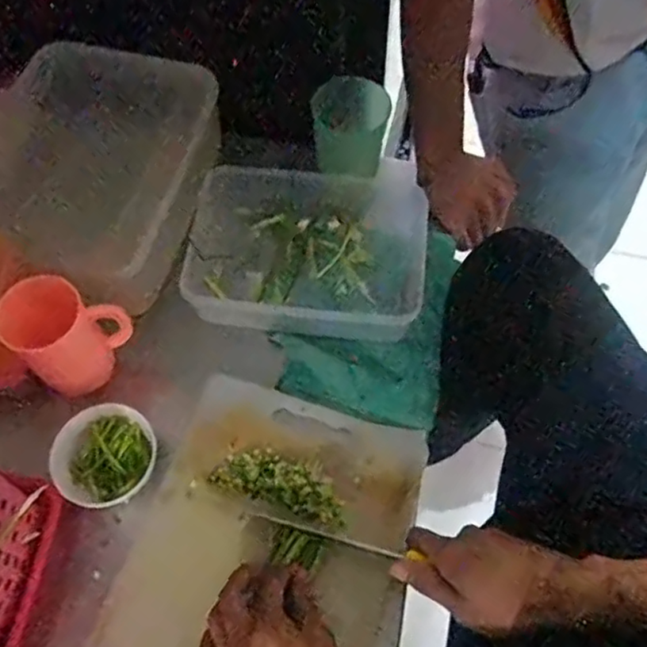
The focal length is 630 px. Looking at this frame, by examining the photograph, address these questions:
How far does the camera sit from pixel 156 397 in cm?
63.7

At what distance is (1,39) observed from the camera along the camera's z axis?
71.4 cm

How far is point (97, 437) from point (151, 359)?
0.11 meters

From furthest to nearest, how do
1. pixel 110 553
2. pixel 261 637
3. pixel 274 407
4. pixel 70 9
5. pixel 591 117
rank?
pixel 591 117 → pixel 70 9 → pixel 274 407 → pixel 110 553 → pixel 261 637

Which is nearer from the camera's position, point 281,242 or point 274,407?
point 274,407

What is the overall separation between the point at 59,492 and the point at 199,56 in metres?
0.47

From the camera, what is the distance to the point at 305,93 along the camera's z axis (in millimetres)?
675

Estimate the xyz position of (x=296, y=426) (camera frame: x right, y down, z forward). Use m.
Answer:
(-0.027, 0.100, 0.618)

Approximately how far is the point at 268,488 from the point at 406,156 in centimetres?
38.5

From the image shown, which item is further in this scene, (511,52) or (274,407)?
(511,52)

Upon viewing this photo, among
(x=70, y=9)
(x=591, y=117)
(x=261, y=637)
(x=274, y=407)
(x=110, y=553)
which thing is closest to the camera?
(x=261, y=637)

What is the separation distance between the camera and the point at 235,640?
18.63 inches

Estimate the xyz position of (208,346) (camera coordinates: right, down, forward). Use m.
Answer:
(-0.119, 0.023, 0.651)

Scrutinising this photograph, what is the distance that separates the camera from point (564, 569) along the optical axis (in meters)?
0.46

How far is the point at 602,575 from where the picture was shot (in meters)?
0.44

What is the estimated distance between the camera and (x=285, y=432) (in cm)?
61.6

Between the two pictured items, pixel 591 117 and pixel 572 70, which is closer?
pixel 572 70

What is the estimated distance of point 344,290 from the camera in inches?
26.96

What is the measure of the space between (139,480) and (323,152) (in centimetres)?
38.9

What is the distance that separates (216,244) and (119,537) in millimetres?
310

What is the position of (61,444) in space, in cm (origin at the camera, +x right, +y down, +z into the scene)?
(-23.4, 10.8, 56.5)

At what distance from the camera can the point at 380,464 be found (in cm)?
59.5

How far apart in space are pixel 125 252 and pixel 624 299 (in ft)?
4.25
